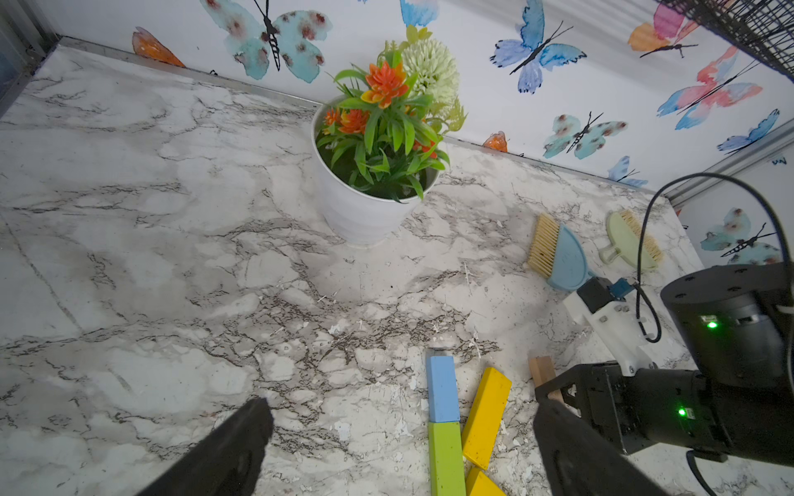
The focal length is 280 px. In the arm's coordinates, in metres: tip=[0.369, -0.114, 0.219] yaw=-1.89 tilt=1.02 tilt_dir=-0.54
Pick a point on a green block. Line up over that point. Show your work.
Green block: at (448, 481)
Going straight down, the gripper lands at: (330, 416)
Error right in the picture ≈ 0.114 m
Error up in the picture ≈ -0.051 m
Picture right, in the arm's axes = (cos(yaw), sin(yaw)) = (cos(-1.89), sin(-1.89)) = (-0.314, -0.949)
Picture up, in the arm's axes = (-sin(yaw), cos(yaw)) = (0.949, -0.314)
Move = error right · picture right + error up · picture up = 0.114 · (-0.314, -0.949) + (-0.051) · (0.949, -0.314) = (-0.084, -0.092) m
Target = tip + move = (0.369, -0.114) + (-0.084, -0.092) = (0.285, -0.206) m
Distance to move = √((-0.084)² + (-0.092)²) = 0.125 m
Lined up before the move (within 0.02 m)? 0.125 ≥ 0.02, so no
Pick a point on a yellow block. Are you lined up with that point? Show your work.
Yellow block: at (481, 429)
Going straight down, the gripper lands at: (330, 416)
Error right in the picture ≈ 0.154 m
Error up in the picture ≈ -0.011 m
Picture right, in the arm's axes = (cos(yaw), sin(yaw)) = (cos(-1.89), sin(-1.89)) = (-0.314, -0.949)
Picture up, in the arm's axes = (-sin(yaw), cos(yaw)) = (0.949, -0.314)
Move = error right · picture right + error up · picture up = 0.154 · (-0.314, -0.949) + (-0.011) · (0.949, -0.314) = (-0.059, -0.143) m
Target = tip + move = (0.369, -0.114) + (-0.059, -0.143) = (0.310, -0.257) m
Distance to move = √((-0.059)² + (-0.143)²) = 0.155 m
Lined up (within 0.02 m)? 0.155 ≥ 0.02, so no
